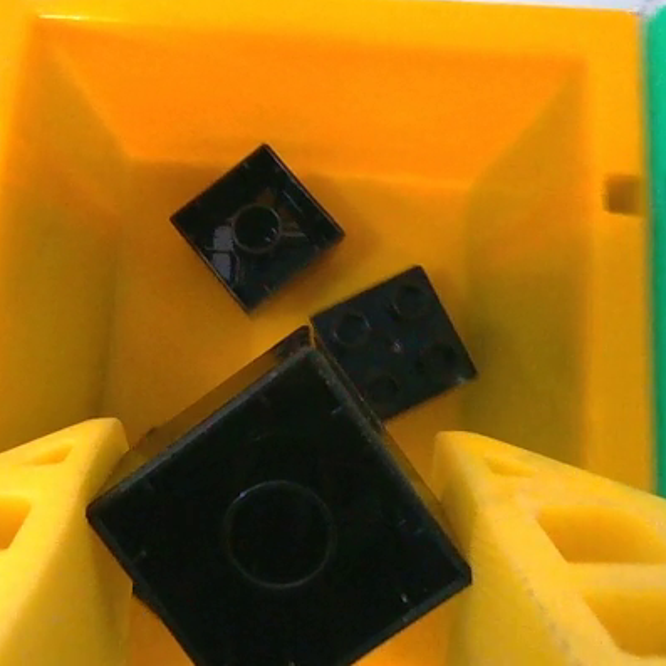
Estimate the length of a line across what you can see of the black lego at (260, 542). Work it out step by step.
True size ≈ 3.3 cm
Endpoints: (158, 614), (394, 449)
Apparent size = √((394 − 158)² + (614 − 449)²) = 288 px
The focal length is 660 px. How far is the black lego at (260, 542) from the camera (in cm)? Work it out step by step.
Distance from the camera = focal length × true size / apparent size = 660 × 3.3 / 288 = 7.6 cm
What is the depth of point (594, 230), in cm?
11.2
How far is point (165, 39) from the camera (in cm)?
12.0
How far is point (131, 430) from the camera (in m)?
0.179
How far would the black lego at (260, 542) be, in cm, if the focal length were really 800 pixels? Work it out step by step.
Distance from the camera = focal length × true size / apparent size = 800 × 3.3 / 288 = 9.2 cm
